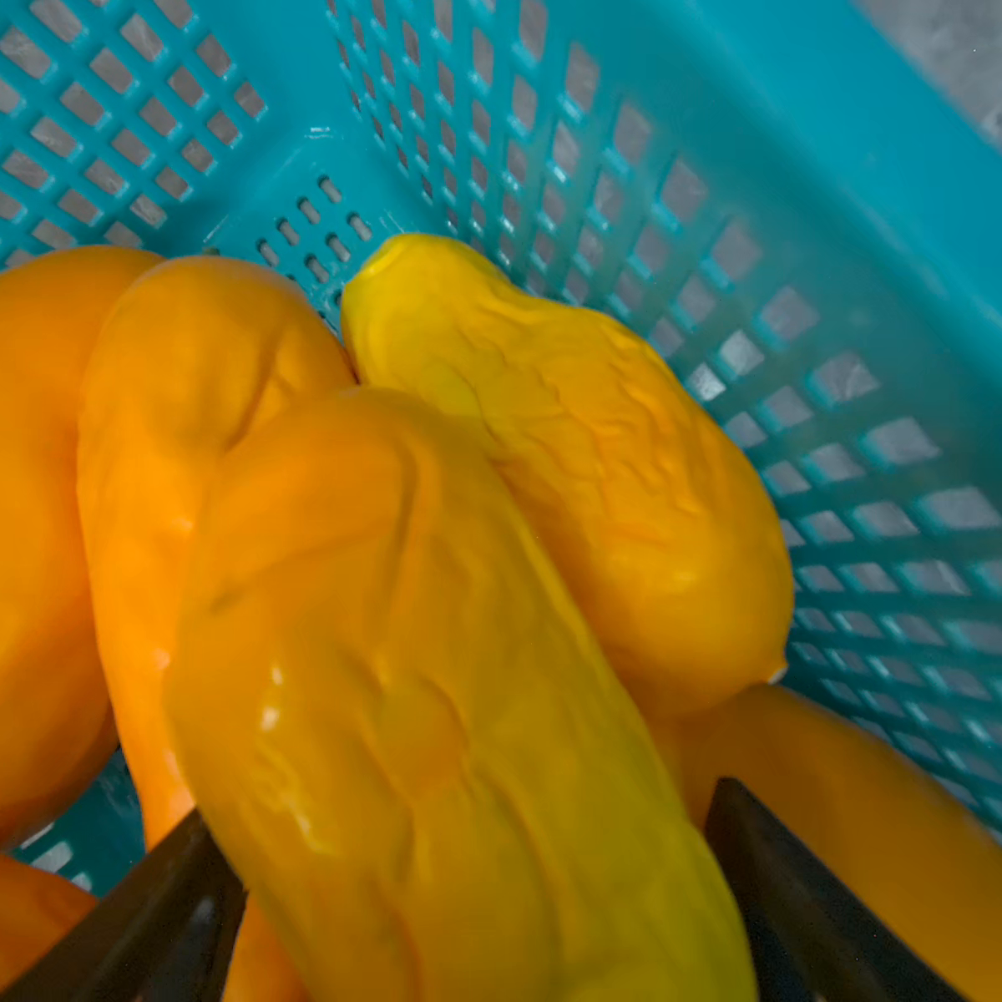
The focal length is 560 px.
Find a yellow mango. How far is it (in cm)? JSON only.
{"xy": [643, 498], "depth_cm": 8.8}
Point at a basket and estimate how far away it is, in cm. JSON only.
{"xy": [705, 169], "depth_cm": 6.9}
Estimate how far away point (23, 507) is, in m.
0.129
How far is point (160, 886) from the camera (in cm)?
7.2
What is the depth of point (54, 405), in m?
0.132
